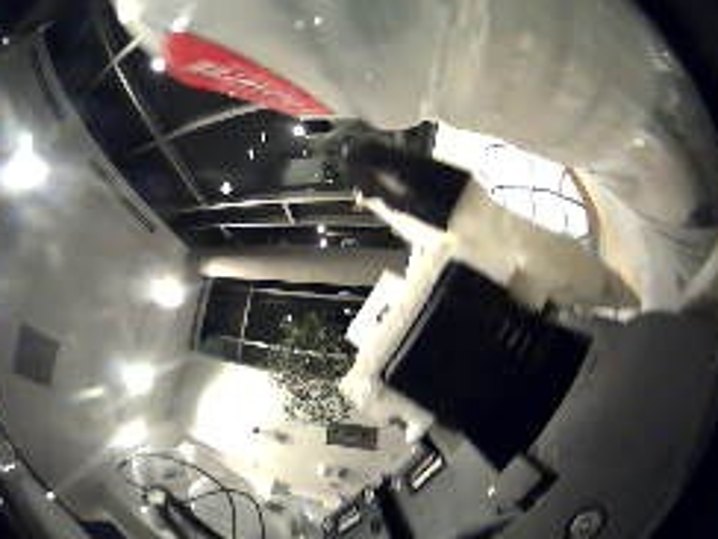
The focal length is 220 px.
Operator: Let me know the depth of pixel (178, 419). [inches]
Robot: Close to 89.0 inches.
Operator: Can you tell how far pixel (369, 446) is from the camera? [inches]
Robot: Its depth is about 95.1 inches.
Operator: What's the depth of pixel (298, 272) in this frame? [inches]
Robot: Estimated at 109.2 inches.
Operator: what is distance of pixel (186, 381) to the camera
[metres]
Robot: 2.639 metres from the camera.
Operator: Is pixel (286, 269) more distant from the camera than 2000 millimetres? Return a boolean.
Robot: True
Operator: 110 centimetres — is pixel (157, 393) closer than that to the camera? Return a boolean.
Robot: False
